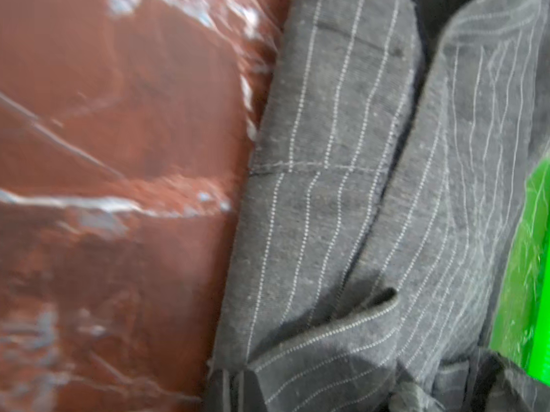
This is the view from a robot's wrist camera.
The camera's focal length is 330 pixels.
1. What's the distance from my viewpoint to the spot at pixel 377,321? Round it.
The camera is 5 in from the spot at pixel 377,321.
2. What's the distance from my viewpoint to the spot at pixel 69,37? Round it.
The camera is 3 in from the spot at pixel 69,37.
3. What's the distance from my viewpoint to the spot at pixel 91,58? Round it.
The camera is 3 in from the spot at pixel 91,58.
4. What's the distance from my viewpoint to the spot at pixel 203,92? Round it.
The camera is 4 in from the spot at pixel 203,92.
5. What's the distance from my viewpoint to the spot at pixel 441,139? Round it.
The camera is 5 in from the spot at pixel 441,139.
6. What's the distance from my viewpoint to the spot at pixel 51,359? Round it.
The camera is 3 in from the spot at pixel 51,359.
